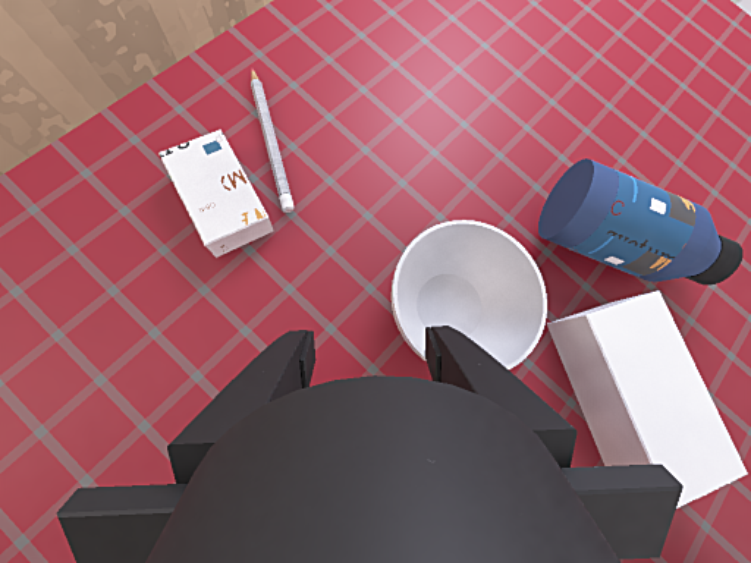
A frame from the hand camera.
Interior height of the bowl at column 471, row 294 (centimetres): 3.5 cm
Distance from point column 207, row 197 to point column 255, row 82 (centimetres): 9.2 cm
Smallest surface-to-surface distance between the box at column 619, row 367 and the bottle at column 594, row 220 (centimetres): 1.4 cm
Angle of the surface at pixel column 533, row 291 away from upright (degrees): 7°
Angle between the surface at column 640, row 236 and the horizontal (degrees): 44°
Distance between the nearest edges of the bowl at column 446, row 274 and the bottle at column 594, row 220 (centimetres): 3.0 cm
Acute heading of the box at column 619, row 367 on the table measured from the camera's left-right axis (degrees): 73°
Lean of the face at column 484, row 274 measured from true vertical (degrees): 46°
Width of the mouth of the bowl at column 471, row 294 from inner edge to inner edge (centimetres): 7.7 cm
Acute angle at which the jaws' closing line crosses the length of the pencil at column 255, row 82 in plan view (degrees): 75°
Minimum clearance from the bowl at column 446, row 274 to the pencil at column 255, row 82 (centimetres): 7.5 cm
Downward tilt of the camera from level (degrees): 74°
